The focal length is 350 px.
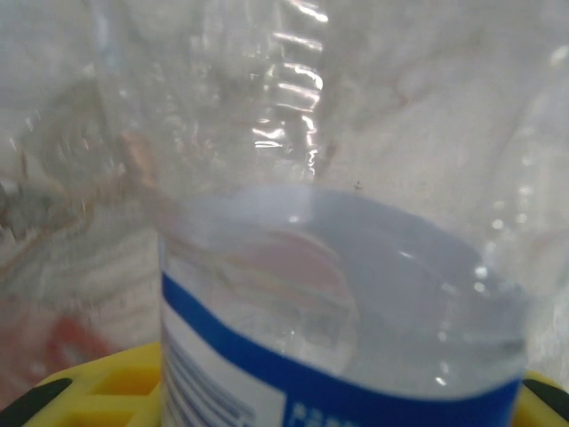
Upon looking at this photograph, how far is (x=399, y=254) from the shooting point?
0.547ft

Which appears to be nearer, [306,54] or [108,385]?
[108,385]

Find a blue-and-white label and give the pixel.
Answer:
[258,367]

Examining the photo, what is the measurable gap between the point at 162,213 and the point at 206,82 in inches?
2.71

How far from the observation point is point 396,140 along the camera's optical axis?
17.5cm

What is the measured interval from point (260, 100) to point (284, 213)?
0.059 m

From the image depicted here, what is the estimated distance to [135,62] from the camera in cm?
17.4

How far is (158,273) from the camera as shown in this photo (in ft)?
0.531

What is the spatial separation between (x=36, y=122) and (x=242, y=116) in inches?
3.94

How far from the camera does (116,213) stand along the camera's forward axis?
165 mm

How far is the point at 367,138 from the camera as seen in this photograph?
0.573ft

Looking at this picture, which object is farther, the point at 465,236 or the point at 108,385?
the point at 465,236

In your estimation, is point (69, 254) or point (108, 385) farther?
point (69, 254)

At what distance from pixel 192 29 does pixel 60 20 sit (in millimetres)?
66

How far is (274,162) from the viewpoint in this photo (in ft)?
0.561

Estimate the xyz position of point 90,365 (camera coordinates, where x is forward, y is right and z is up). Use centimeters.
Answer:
(6.8, -3.9, -3.0)

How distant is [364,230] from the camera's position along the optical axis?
168 millimetres

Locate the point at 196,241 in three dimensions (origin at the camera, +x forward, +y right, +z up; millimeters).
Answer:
(160, -42, -13)
